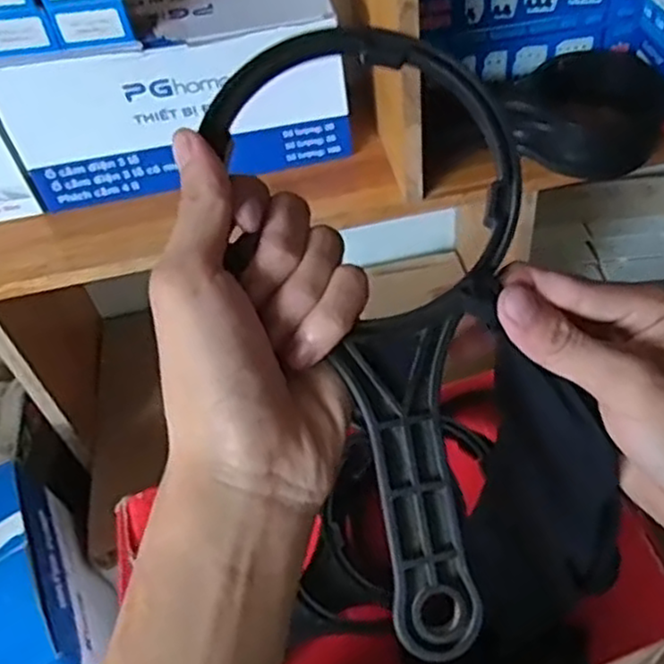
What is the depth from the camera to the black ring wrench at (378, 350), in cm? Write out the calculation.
Edge pixels: (247, 64), (473, 647)
Physical span across the line of sight: about 24.5 cm
Span in the image = sqrt((473 - 247)^2 + (647 - 64)^2) = 625 px
Focal length: about 720 px
Depth = focal length * physical span / span in the image = 720 * 24.5 / 625 = 28.2 cm
